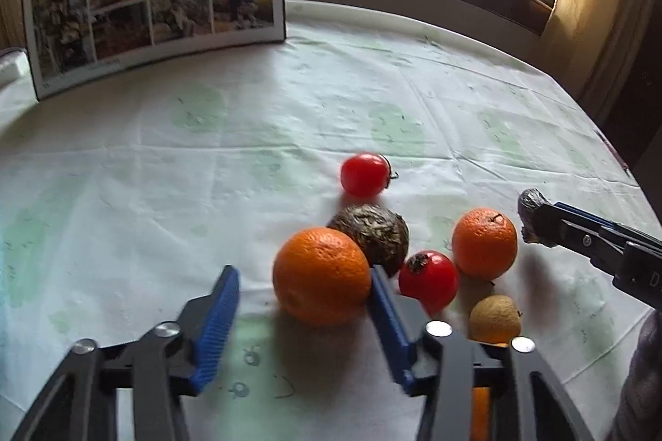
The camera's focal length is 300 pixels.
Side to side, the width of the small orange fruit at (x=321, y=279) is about 36mm.
